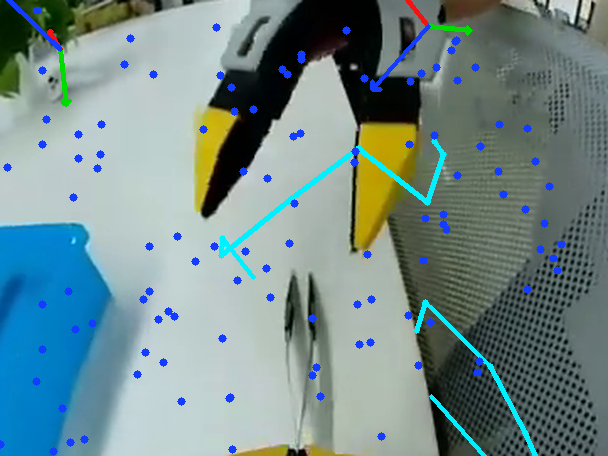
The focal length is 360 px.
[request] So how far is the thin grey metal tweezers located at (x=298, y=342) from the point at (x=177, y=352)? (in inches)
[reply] 2.5 inches
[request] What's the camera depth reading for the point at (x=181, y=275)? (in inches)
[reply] 8.2 inches
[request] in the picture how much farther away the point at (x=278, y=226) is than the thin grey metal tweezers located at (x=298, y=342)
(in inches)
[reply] 2.5 inches
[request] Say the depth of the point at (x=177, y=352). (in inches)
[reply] 6.7 inches
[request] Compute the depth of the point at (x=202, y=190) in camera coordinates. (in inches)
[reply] 5.8 inches
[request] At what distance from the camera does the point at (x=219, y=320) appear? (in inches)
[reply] 7.2 inches
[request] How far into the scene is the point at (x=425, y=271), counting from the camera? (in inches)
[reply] 8.4 inches
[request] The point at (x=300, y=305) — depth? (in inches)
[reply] 7.5 inches
